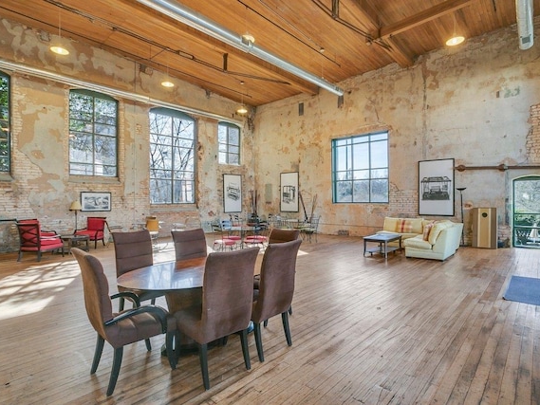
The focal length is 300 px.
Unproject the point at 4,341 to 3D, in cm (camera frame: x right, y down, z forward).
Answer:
(-245, 129, 278)

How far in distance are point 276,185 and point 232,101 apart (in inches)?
156

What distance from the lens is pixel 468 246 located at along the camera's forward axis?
8.21 meters

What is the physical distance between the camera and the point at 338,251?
24.9ft

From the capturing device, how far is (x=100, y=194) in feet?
29.5

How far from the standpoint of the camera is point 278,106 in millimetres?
12681

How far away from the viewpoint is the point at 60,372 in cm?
228

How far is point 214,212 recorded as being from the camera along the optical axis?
11928mm

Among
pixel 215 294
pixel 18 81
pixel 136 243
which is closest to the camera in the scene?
pixel 215 294

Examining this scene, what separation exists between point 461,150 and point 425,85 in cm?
220

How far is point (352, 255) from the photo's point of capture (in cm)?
704

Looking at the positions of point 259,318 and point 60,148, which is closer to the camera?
point 259,318

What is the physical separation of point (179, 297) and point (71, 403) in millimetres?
944

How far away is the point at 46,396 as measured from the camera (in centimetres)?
199

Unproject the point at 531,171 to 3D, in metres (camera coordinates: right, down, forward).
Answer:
(6.42, -0.77, 7.43)

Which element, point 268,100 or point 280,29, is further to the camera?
point 268,100

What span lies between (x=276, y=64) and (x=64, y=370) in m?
6.95

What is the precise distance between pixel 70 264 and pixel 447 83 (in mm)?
10512

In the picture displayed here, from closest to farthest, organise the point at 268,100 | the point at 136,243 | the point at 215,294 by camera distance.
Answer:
the point at 215,294 < the point at 136,243 < the point at 268,100

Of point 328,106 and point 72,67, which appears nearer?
point 72,67

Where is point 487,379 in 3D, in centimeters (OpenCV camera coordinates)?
(157, 128, 219)

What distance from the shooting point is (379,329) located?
3.05m

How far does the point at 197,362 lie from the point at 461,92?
30.8ft
